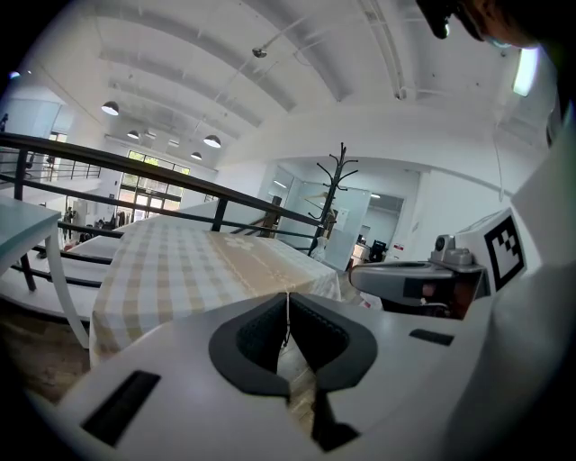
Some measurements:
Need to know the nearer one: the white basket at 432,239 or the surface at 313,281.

I don't see any white basket in this image.

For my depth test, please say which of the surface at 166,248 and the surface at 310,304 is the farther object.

the surface at 166,248

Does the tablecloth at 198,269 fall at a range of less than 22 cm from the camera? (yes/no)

no

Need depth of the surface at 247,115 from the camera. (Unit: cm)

around 339.9 cm

